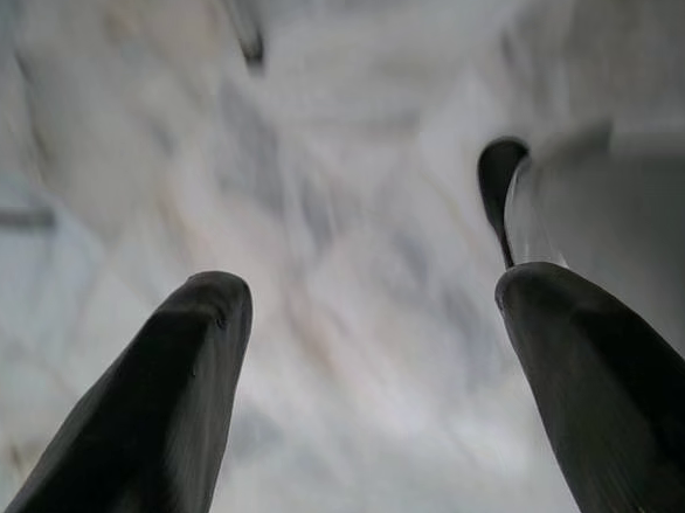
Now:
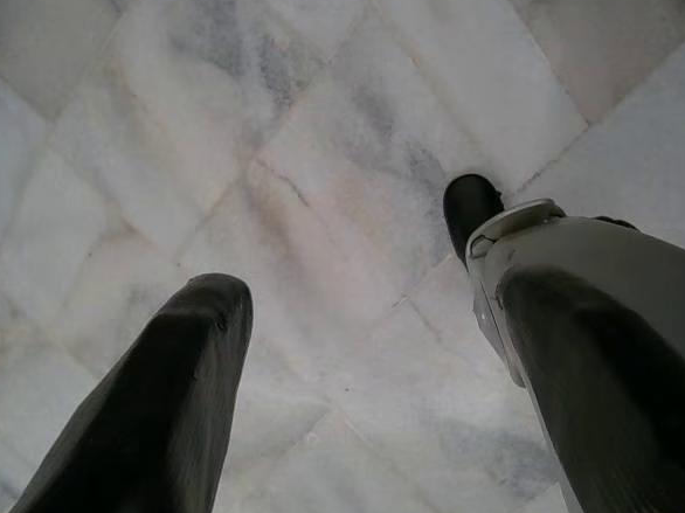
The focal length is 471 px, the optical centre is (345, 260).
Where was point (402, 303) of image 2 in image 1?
[438, 425]
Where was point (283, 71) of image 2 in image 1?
[323, 211]
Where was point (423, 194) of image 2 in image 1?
[457, 328]
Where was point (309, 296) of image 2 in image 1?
[349, 413]
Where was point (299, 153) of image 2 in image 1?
[339, 286]
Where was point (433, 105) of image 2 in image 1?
[466, 248]
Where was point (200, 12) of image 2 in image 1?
[244, 154]
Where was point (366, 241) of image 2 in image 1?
[403, 367]
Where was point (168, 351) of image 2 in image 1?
on the gripper
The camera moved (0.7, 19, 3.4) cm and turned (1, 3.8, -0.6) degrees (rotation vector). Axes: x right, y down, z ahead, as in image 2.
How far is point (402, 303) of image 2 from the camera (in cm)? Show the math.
In image 1: (438, 425)
Lens distortion: small
Corrected for the turn = (438, 425) rotated by (-1, -3.8, 0.6) degrees = (405, 433)
Parallax in y = 433 - 303 = 130 px
Pixels from centre = 433 - 260 = 173 px
Depth = (focal length * move down - pixels from centre * move ahead) / parallax = (471 * 19 - 173 * 3.4) / 130 = (8949 - 588.2) / 130 = 8360.8 / 130 = 64.3 cm
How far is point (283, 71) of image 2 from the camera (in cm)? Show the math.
In image 1: (323, 211)
Lens distortion: small
Corrected for the turn = (323, 211) rotated by (-1, -3.8, 0.6) degrees = (292, 219)
Parallax in y = 219 - 71 = 148 px
Pixels from centre = 219 - 260 = -41 px
Depth = (focal length * move down - pixels from centre * move ahead) / parallax = (471 * 19 - (-41) * 3.4) / 148 = (8949 - (-139.4)) / 148 = 9088.4 / 148 = 61.4 cm
